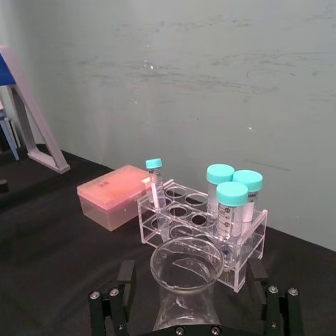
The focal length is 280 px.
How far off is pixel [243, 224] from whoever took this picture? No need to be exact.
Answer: 32 centimeters
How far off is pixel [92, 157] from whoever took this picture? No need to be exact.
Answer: 123 centimeters
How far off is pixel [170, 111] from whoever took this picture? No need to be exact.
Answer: 83 centimeters
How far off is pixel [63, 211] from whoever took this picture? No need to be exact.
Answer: 50 centimeters
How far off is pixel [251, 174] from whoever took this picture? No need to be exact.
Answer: 33 centimeters
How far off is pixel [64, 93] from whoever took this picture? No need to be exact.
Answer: 118 centimeters
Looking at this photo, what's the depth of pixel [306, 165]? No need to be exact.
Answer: 63 centimeters
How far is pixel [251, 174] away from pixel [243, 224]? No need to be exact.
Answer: 6 centimeters
